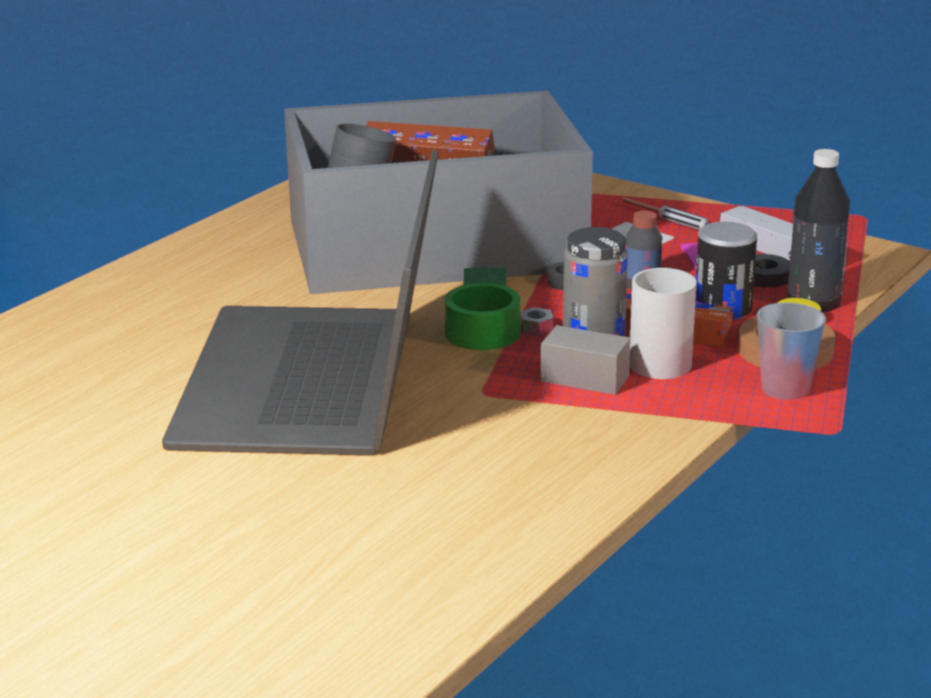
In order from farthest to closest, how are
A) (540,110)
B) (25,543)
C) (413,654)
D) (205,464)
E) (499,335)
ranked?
(540,110), (499,335), (205,464), (25,543), (413,654)

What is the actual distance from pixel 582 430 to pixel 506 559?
277mm

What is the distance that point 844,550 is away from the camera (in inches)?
128.08

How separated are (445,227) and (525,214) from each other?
108 millimetres

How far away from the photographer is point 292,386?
2.056m

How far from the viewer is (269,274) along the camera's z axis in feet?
7.801

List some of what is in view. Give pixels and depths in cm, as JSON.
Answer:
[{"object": "screwdriver", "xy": [674, 215], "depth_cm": 251.2}, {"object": "bottle", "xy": [643, 244], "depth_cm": 228.4}]

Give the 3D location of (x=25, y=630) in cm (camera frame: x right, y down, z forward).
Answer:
(-41.3, 26.4, 165.0)

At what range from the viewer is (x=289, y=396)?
203.4 cm

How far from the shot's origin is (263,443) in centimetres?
193.8

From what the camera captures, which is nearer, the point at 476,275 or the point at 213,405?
the point at 213,405

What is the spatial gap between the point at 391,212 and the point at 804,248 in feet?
1.743

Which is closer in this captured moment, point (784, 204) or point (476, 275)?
point (476, 275)

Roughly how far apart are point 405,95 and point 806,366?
3763 millimetres

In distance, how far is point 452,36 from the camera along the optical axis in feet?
20.432

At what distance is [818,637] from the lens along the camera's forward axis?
3.011 m

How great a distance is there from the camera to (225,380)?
207.4cm

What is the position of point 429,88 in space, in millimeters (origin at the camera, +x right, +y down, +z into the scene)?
(-117, -847, 5708)
